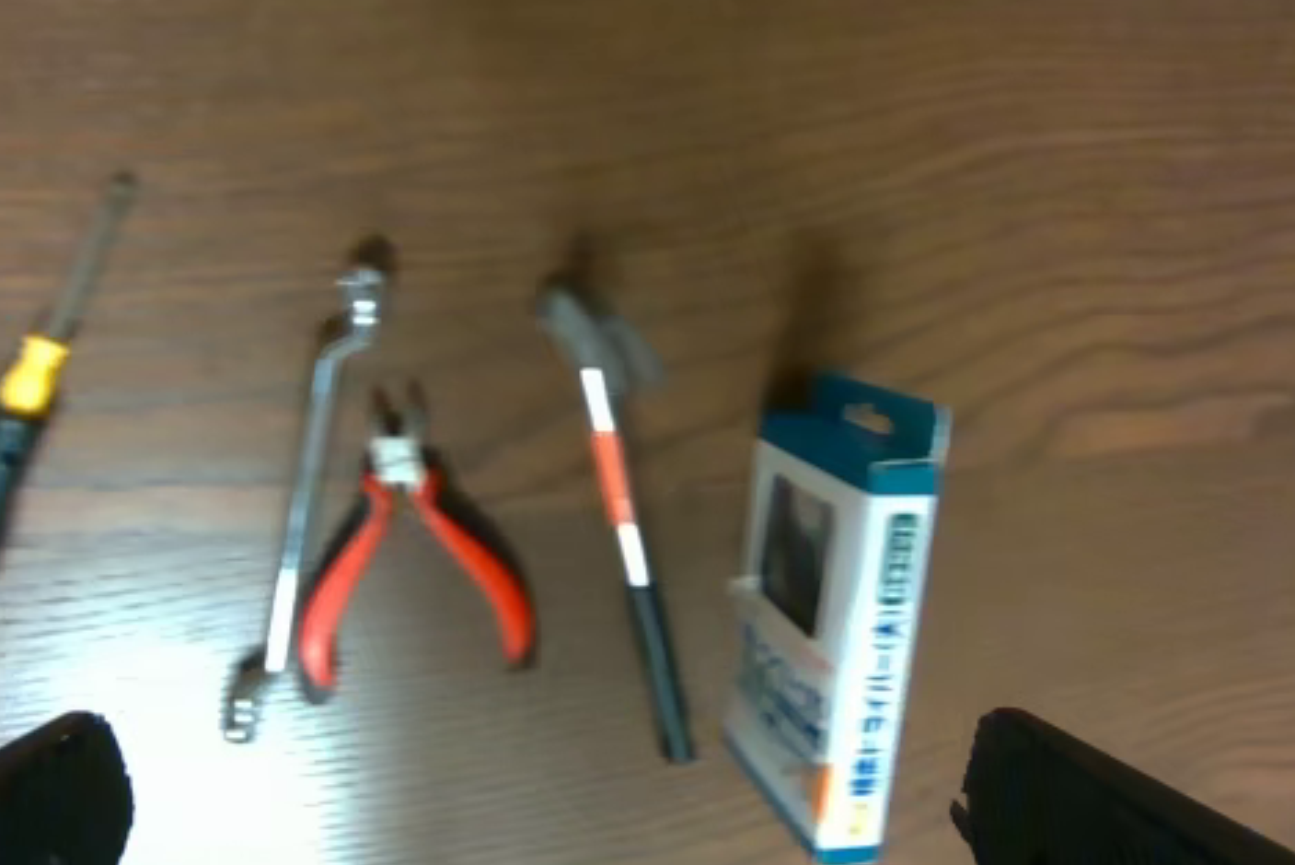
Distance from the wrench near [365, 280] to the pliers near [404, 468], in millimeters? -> About 61 mm.
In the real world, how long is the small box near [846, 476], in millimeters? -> About 146 mm.
